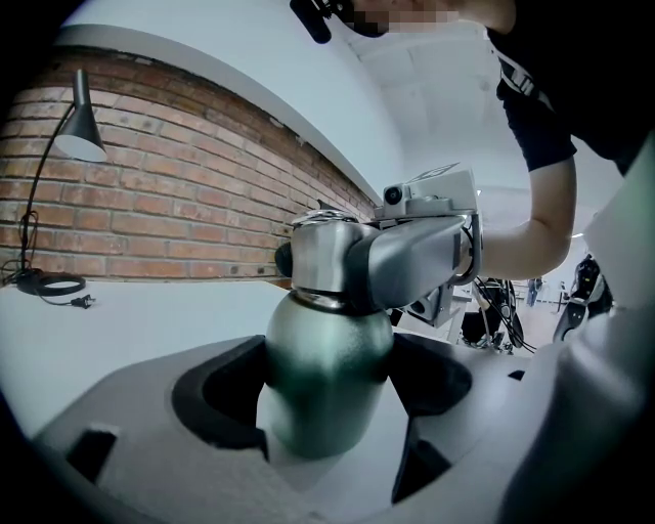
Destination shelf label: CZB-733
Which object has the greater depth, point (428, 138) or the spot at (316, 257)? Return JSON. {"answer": "point (428, 138)"}
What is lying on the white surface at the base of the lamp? A coiled black cable
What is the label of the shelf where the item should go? The destination shelf label is CZB-733.
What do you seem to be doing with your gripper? Gripping a metal bottle
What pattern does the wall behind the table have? Rows of bricks
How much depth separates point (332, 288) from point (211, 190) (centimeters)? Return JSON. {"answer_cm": 32.9}
